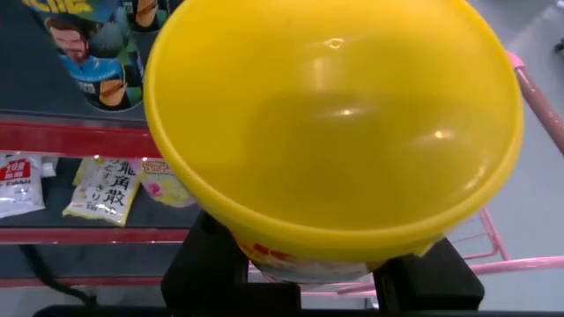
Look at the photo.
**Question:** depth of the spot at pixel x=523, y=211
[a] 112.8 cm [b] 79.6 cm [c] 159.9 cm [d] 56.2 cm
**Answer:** [c] 159.9 cm

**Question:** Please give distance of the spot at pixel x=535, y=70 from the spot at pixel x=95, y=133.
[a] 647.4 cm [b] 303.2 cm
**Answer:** [b] 303.2 cm

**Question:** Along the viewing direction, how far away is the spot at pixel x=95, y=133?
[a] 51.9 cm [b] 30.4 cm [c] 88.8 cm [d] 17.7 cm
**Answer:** [b] 30.4 cm

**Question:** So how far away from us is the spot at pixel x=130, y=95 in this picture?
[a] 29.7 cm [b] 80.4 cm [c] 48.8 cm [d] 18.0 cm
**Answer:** [a] 29.7 cm

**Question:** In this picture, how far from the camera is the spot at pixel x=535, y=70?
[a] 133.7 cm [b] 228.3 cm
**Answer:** [b] 228.3 cm

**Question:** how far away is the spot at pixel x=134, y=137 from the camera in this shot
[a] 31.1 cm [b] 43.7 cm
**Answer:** [a] 31.1 cm

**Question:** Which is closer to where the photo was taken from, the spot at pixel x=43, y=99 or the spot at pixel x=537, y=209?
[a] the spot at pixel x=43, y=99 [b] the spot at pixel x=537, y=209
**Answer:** [a] the spot at pixel x=43, y=99

